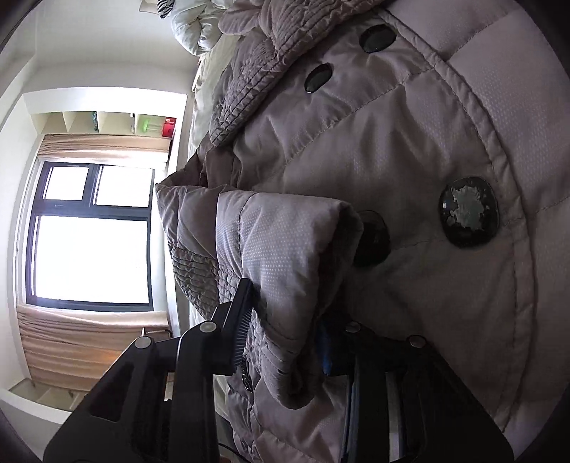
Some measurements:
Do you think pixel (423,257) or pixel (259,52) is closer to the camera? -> Pixel (423,257), by the look of it.
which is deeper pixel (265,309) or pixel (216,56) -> Looks like pixel (216,56).
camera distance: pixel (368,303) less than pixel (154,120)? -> Yep
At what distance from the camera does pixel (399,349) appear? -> Depth: 6.4 cm.
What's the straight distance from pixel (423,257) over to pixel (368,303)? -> ~3.6 cm
